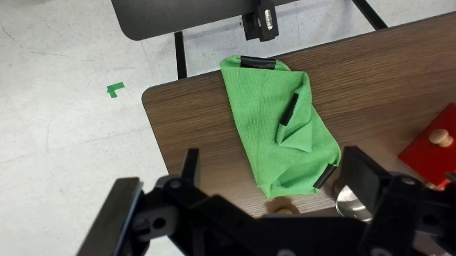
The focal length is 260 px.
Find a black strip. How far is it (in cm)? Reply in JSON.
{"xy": [254, 62], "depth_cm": 35.4}
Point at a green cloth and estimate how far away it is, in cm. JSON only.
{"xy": [292, 150], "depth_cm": 39.4}
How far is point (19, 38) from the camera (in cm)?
99.8
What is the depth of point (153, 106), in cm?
39.1
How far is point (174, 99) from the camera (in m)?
0.387
